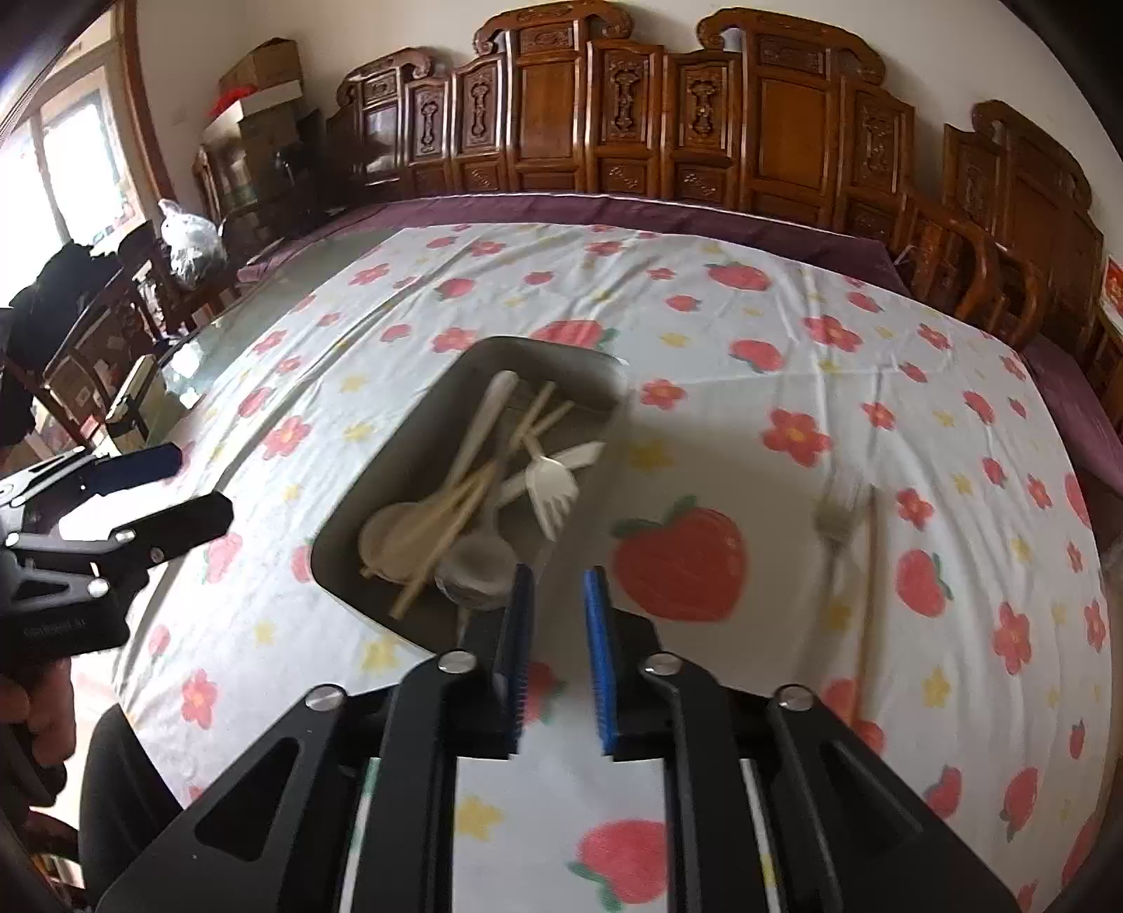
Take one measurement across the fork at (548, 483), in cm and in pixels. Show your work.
Physical size ~ 2.7 cm
Edges: (528, 491), (572, 476)
Size in the image = sqrt((572 - 528)**2 + (491 - 476)**2) = 46 px
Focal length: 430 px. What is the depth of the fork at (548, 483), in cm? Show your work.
Depth = focal length * physical size / size in the image = 430 * 2.7 / 46 = 25.2 cm
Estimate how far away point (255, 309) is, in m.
0.577
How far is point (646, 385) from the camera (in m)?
0.333
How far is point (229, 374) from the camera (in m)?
0.442
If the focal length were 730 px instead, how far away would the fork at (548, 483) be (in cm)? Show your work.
Depth = focal length * physical size / size in the image = 730 * 2.7 / 46 = 42.8 cm
